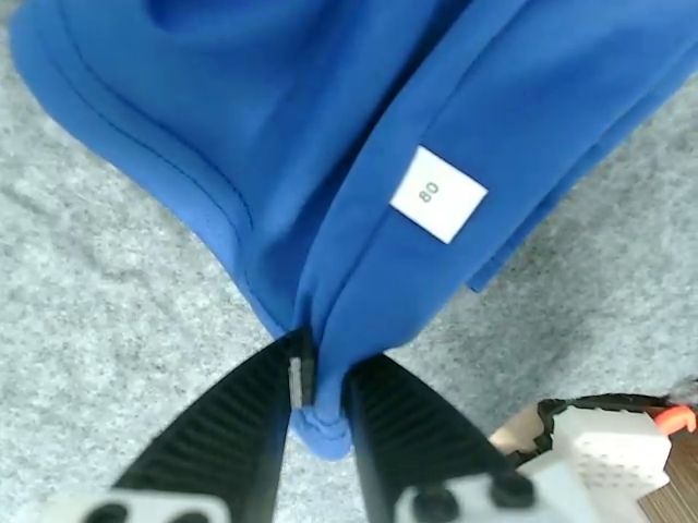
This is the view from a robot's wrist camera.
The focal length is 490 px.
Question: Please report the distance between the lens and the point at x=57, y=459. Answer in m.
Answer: 0.185 metres

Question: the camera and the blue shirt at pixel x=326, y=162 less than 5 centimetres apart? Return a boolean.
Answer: False

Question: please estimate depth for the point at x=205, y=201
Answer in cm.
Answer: 12.7 centimetres

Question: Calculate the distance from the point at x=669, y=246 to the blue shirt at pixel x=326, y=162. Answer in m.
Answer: 0.136 metres

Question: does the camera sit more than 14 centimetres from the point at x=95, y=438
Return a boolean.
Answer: True

